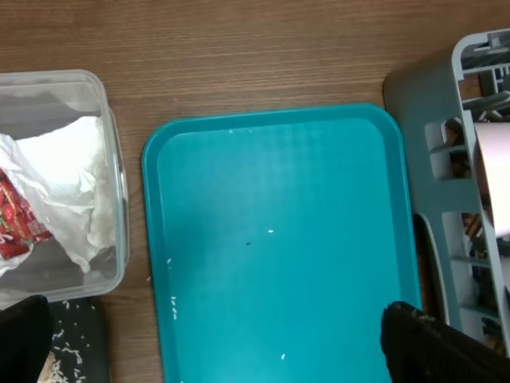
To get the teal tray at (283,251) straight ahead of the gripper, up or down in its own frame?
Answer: Move down.
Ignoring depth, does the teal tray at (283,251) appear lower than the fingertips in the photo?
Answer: No.
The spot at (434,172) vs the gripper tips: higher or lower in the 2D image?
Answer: The spot at (434,172) is higher in the 2D image.
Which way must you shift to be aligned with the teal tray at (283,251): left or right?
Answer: Looks like right.
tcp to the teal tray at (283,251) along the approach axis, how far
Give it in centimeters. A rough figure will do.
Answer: The teal tray at (283,251) is 26cm ahead.
